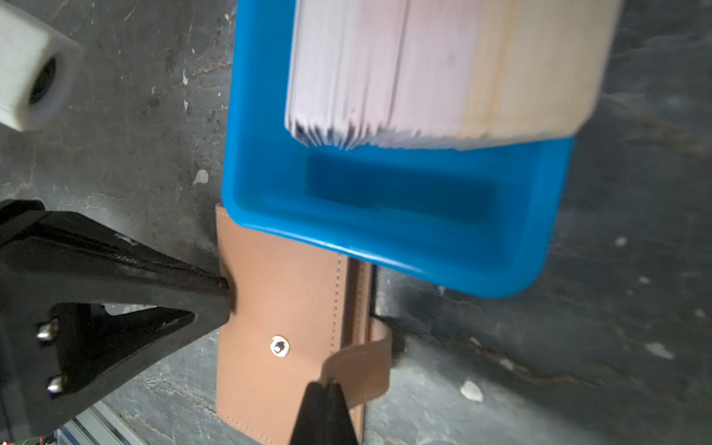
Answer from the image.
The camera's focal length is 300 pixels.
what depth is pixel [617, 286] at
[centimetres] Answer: about 10.2 cm
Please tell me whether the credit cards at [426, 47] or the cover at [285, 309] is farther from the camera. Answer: the cover
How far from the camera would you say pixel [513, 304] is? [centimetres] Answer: about 11.3 cm
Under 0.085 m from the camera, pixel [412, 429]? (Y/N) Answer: N
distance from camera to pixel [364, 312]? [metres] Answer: about 0.127 m
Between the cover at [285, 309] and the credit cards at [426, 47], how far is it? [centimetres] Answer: about 10.7 cm
